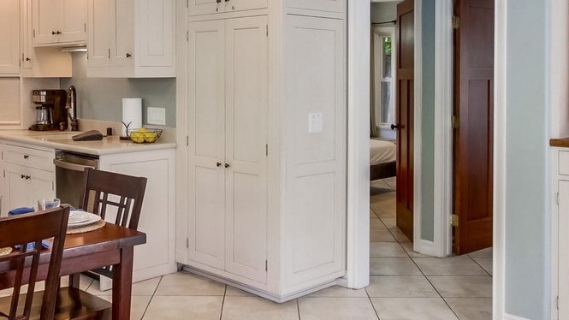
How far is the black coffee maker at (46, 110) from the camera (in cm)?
570.3
